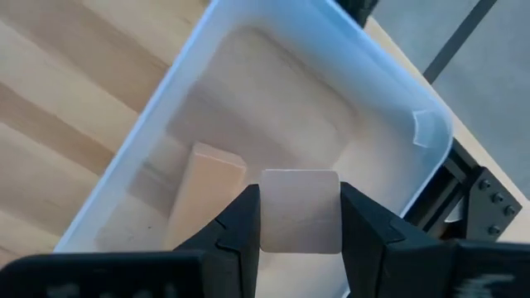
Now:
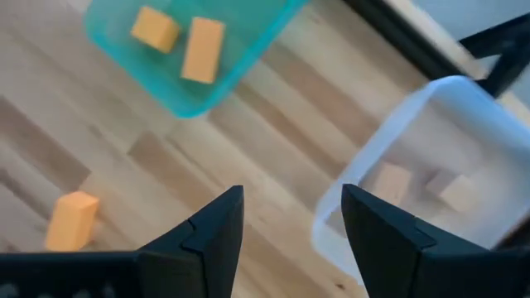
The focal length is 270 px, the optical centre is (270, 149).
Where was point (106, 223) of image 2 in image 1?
out of view
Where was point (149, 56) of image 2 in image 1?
out of view
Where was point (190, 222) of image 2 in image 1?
on the gripper
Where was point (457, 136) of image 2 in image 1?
[314, 96]
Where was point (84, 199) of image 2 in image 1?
out of view
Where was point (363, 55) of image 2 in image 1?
out of view
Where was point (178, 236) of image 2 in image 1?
on the gripper
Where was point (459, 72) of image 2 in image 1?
out of view
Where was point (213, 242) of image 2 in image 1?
on the gripper
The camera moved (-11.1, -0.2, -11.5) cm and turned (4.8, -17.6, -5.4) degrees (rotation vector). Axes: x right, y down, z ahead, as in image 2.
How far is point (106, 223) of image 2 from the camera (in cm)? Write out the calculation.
Same point in image 1: out of view, so can't triangulate
Estimated depth: about 32.1 cm
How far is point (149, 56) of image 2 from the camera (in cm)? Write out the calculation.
Same point in image 1: out of view, so can't triangulate
Estimated depth: about 28.9 cm
